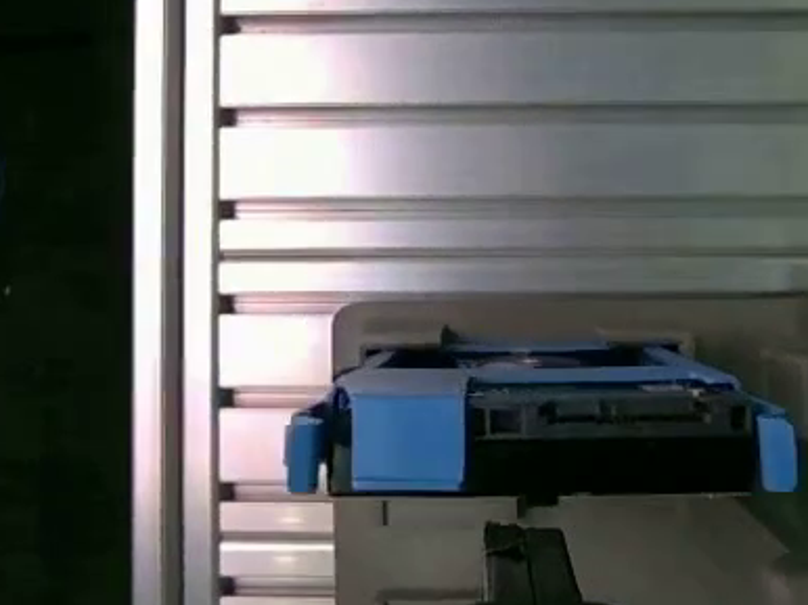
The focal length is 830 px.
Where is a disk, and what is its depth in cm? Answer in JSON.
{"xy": [528, 423], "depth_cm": 19.4}
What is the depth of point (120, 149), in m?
1.181
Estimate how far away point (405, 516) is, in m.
0.332
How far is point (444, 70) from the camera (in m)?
0.353
